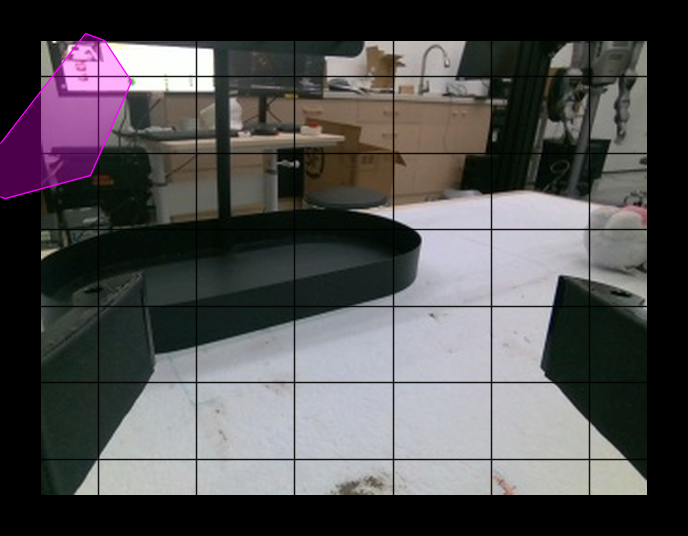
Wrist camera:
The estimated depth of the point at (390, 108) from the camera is 119.8 inches.
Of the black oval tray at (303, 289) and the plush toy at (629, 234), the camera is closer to the black oval tray.
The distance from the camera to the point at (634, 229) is 14.6 inches.
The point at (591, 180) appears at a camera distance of 145.8 inches.
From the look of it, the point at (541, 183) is 144.2 inches from the camera.
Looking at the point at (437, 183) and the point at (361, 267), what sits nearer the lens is the point at (361, 267).
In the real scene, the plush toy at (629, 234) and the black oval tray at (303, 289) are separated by 11.6 inches, point to point.
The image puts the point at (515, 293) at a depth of 13.1 inches.
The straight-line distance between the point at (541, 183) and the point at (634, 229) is 143.8 inches.
